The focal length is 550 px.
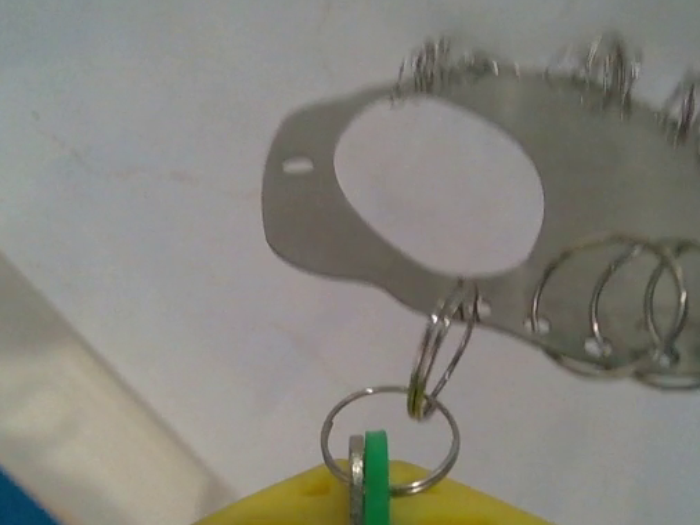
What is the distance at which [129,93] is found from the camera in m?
0.337

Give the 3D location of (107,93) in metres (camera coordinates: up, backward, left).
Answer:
(0.106, -0.346, 0.152)

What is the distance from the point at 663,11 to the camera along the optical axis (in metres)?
0.187

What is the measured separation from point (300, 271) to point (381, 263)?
0.062 metres

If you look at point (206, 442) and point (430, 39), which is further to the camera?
point (206, 442)

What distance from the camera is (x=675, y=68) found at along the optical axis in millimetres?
193

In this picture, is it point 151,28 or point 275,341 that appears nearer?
point 151,28

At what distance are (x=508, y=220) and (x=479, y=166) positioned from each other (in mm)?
30

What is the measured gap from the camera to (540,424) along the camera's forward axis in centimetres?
31.8

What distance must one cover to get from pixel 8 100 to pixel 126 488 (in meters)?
0.400

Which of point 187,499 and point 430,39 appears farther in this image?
point 187,499

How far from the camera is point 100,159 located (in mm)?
386

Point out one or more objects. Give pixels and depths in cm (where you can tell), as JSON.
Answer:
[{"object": "small split ring", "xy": [392, 441]}, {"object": "key", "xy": [374, 502], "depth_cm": 6.3}, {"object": "keyring", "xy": [609, 177]}]

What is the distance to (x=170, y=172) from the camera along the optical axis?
0.357 m

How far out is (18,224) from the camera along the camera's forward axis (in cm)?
50.0

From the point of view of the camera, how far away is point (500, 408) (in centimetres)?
32.7

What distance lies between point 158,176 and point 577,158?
0.860 ft

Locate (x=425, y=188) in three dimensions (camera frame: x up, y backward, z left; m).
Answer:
(0.036, -0.270, -0.037)
